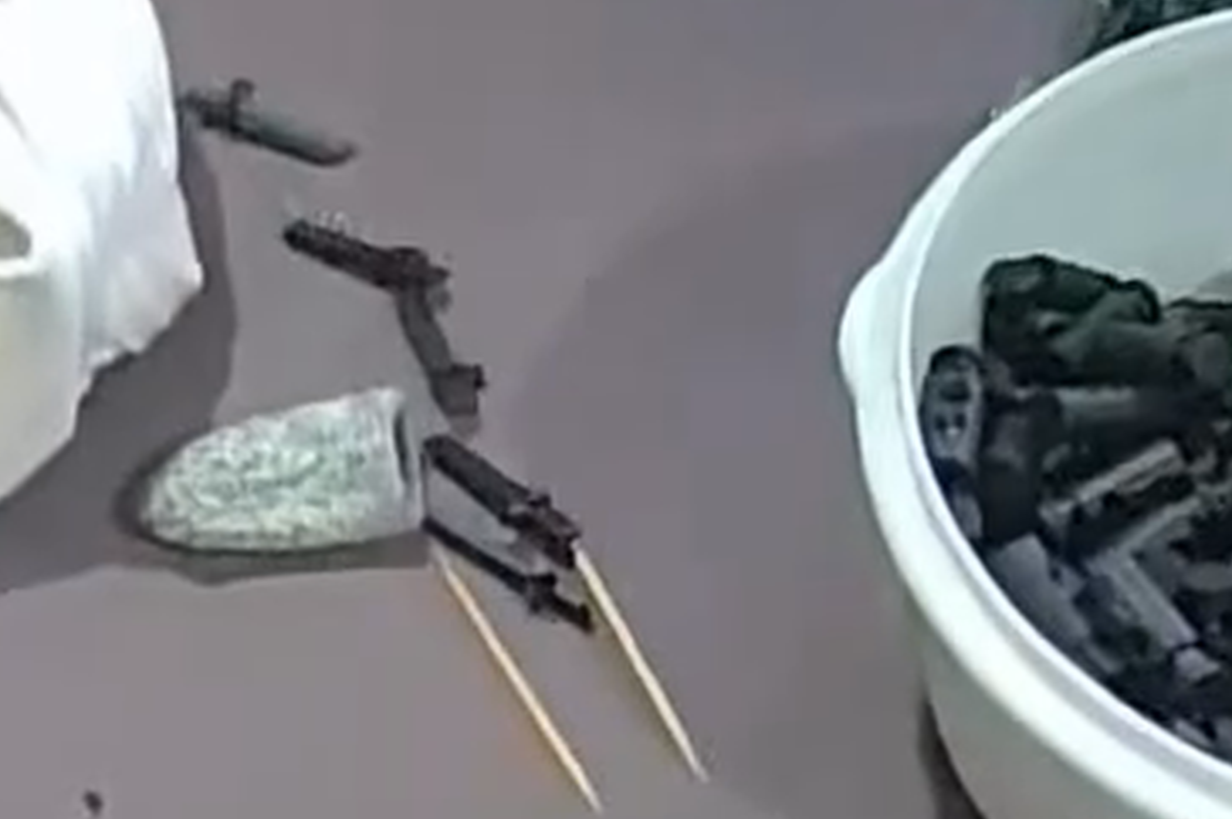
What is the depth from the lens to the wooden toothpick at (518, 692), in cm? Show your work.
Opposite edges: (433, 547), (597, 811)
Physical size across the line of sight ~ 5.2 cm
Size in pixels = sqrt((597 - 433)**2 + (811 - 547)**2) = 311 px
Focal length ~ 2120 px
Distance from the camera = focal length * physical size / size in pixels = 2120 * 5.2 / 311 = 35.4 cm
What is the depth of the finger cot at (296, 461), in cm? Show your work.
Opposite edges: (130, 514), (419, 456)
Physical size across the line of sight ~ 5.1 cm
Size in pixels = sqrt((419 - 130)**2 + (514 - 456)**2) = 295 px
Distance from the camera = focal length * physical size / size in pixels = 2120 * 5.1 / 295 = 36.7 cm
